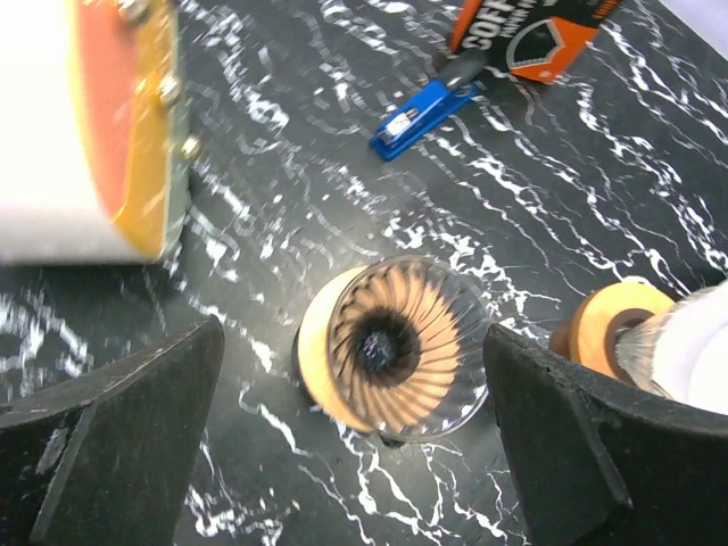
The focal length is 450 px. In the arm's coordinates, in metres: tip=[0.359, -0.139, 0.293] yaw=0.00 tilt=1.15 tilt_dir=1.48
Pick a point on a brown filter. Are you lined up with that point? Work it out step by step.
Brown filter: at (407, 321)
Going straight down, the gripper lands at: (306, 367)
Error right in the image ≈ 0.073 m
Error up in the image ≈ 0.034 m
Image right, in the arm's axes = (cos(yaw), sin(yaw)) = (cos(0.00), sin(0.00)) = (1.000, 0.000)
Image up, in the arm's axes = (-sin(yaw), cos(yaw)) = (0.000, 1.000)
Move = error right · image right + error up · image up = 0.073 · (1.000, 0.000) + 0.034 · (0.000, 1.000) = (0.073, 0.034) m
Target = tip + move = (0.359, -0.139) + (0.073, 0.034) = (0.432, -0.105) m
Length of the move = √(0.073² + 0.034²) = 0.081 m
Lined up (within 0.02 m)? 0.081 ≥ 0.02, so no
